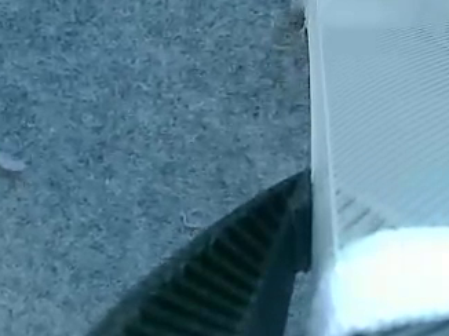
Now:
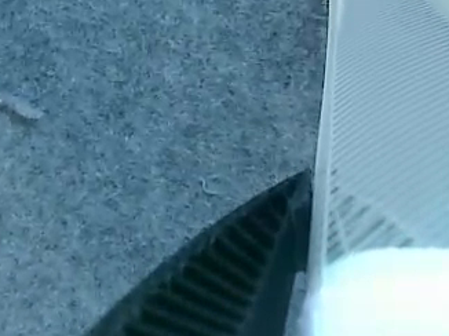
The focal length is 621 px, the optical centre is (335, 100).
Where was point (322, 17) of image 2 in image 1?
[285, 46]
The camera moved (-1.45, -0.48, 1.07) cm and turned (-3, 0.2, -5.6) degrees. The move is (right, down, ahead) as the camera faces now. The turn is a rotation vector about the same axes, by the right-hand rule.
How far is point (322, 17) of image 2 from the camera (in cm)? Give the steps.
Same point in image 1: (285, 46)
Lens distortion: small
With the camera's turn undone = (285, 46) rotated by (3, -0.2, 5.6) degrees = (290, 8)
Parallax in x = 290 − 322 = -32 px
Pixels from centre = 290 − 335 = -45 px
Depth = (focal length × move right − pixels from centre × move ahead) ÷ parallax = (621 × (-1.45) − (-45) × 1.07) ÷ (-32) = (-900.45 − (-48.15)) ÷ (-32) = -852.3 ÷ (-32) = 26.6 cm
